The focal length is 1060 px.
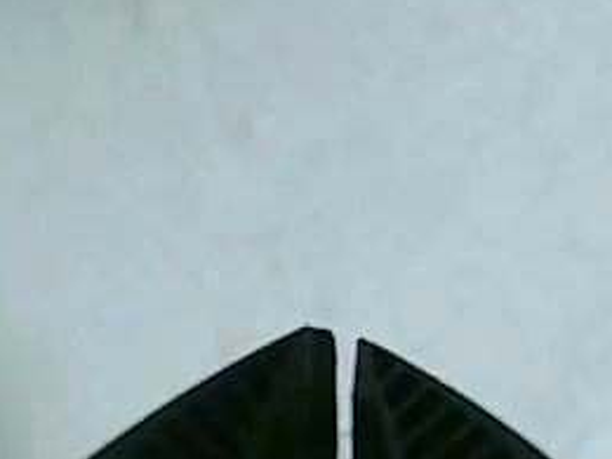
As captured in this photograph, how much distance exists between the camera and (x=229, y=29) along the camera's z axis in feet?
0.69

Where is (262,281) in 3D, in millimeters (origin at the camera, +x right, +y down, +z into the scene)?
(-9, 11, 219)

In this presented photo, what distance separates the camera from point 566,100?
0.22 meters

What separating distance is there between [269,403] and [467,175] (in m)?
0.11

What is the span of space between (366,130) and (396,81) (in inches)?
0.46

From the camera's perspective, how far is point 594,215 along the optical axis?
221mm

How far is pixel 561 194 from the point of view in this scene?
0.22m

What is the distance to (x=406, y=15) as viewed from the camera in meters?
0.21

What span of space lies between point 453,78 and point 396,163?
0.02m

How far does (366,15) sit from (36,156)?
70 millimetres

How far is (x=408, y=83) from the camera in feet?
0.70

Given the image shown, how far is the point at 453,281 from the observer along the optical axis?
0.22 metres

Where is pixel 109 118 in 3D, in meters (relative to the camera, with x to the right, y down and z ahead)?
(-0.038, -0.022, 0.211)

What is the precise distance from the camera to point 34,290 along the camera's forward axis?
8.49 inches

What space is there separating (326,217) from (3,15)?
7.3 centimetres

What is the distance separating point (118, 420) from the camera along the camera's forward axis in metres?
0.22

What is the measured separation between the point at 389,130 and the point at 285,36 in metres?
0.03

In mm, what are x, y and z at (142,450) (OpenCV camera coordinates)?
(-16, 22, 109)
